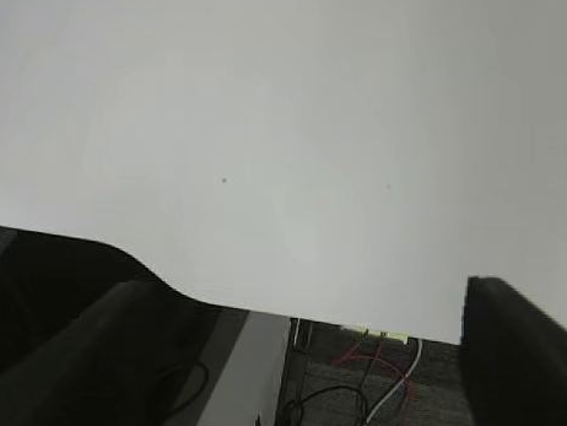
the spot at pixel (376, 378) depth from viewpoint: 1.06 m.
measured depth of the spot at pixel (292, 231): 0.31 m.
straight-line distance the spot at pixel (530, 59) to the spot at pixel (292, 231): 0.14 m.
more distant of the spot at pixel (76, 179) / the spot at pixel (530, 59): The spot at pixel (76, 179).
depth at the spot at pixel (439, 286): 0.30 m.
